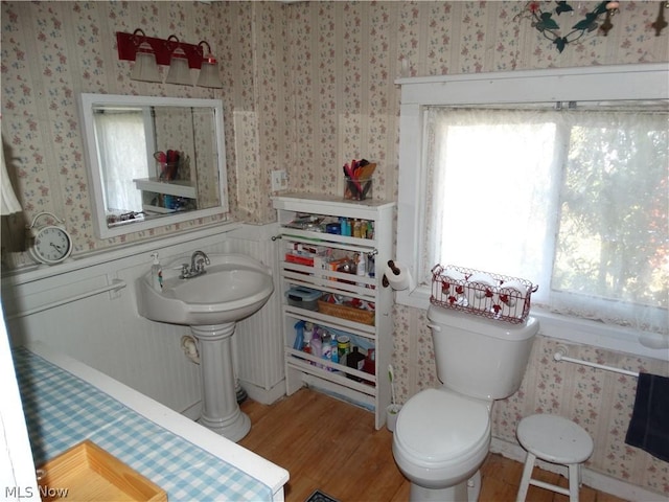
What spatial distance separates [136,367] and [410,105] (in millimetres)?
1858

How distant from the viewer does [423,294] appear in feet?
7.96

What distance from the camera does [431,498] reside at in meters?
1.90

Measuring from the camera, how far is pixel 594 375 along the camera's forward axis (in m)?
2.03

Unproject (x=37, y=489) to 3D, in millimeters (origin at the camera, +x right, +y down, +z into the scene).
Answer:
(-427, 343, 663)

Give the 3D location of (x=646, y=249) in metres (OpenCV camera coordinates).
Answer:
(1.25, -0.01, 1.84)

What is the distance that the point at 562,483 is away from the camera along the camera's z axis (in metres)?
2.15

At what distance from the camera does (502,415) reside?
231 cm

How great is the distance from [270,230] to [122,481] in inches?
67.8

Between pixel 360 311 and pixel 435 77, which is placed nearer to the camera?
pixel 435 77

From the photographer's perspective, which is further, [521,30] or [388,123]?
[388,123]

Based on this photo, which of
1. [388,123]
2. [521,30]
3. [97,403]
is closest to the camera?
[97,403]

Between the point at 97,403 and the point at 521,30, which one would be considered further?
the point at 521,30

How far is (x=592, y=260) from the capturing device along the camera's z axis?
198cm

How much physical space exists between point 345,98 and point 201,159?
84cm

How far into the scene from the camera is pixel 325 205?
243 cm

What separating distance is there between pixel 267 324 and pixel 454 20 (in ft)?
6.04

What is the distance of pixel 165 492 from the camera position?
991 millimetres

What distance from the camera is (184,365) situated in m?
2.54

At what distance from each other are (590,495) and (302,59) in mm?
2581

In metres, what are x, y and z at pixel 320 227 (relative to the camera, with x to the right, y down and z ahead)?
(-0.08, -0.13, 2.56)

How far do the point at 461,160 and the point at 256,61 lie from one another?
1.17 m

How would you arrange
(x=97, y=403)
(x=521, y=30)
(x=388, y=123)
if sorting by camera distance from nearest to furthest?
1. (x=97, y=403)
2. (x=521, y=30)
3. (x=388, y=123)
